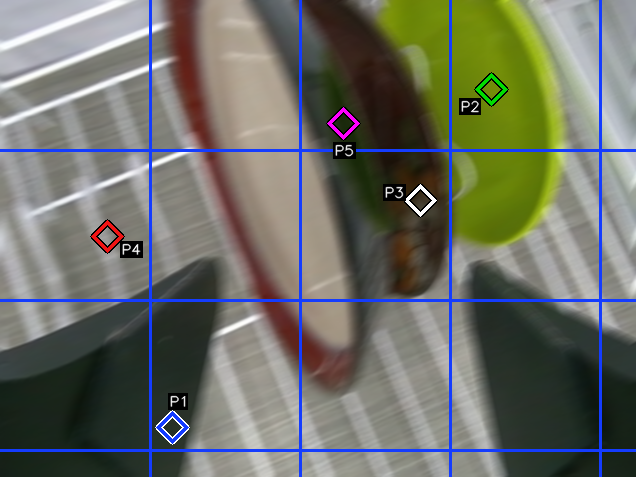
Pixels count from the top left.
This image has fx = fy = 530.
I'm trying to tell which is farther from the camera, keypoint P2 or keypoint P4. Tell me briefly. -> Keypoint P4, I'd say.
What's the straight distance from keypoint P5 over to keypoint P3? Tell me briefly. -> Roughly 90 mm in a straight line.
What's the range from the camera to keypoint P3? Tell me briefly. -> 229 mm.
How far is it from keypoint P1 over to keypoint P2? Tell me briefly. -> Around 211 mm.
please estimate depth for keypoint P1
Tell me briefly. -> 116 mm, roughly.
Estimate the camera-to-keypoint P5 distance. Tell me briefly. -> About 149 mm.
